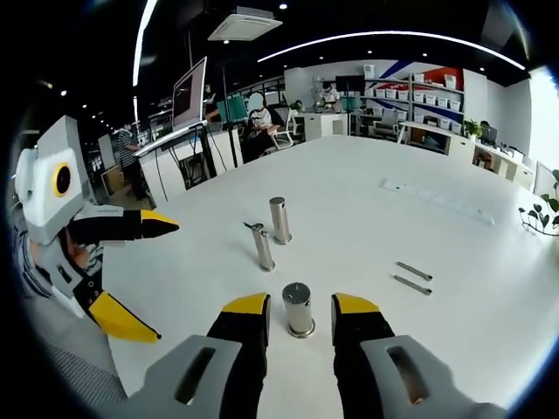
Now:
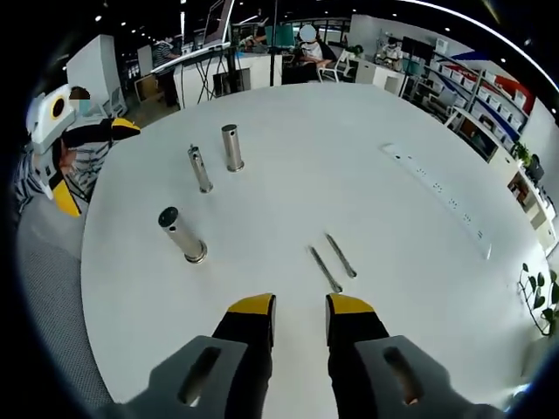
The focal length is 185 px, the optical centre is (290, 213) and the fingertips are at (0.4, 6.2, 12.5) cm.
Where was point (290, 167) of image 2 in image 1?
[330, 225]
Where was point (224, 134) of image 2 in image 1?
[272, 208]
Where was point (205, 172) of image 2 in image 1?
[268, 249]
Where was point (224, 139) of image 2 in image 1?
[273, 212]
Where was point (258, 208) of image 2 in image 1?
[331, 266]
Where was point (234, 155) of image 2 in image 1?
[283, 228]
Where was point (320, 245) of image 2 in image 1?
[398, 271]
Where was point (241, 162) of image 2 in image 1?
[289, 235]
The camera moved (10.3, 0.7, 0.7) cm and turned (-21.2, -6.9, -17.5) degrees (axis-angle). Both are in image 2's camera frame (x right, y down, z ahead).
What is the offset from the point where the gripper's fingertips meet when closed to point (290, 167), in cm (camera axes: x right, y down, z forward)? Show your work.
Match in image 1: (330, 225)
Lens distortion: small
Without the rotation = (330, 225) rotated by (21.2, 6.9, 17.5) degrees = (361, 171)
Disparity in x = 361 - 290 = 71 px
Pixels from centre = 361 - 290 = 71 px
Depth = (focal length * move right - pixels from centre * move ahead) / disparity = (185 * 10.3 - 71 * 0.7) / 71 = (1905.5 - 49.7) / 71 = 1855.8 / 71 = 26.1 cm
Right of the camera ≈ -0.1 cm
Down from the camera ≈ -6.7 cm
Offset = (right, down, depth) - fingertips = (-0.1, -6.7, 26.1) - (0.4, 6.2, 12.5) = (-0.5, -12.9, 13.6) cm
If I closed now, would that point be between the fingertips? no
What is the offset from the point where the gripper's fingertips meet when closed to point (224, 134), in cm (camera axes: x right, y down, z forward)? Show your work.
Match in image 1: (272, 208)
Lens distortion: too large to triangulate
Depth by eye ≈ 20.0 cm
Right of the camera ≈ -8.1 cm
Down from the camera ≈ -9.6 cm
Offset = (right, down, depth) - fingertips = (-8.1, -9.6, 20.0) - (0.4, 6.2, 12.5) = (-8.5, -15.8, 7.5) cm
If I closed now, would that point be between the fingertips? no
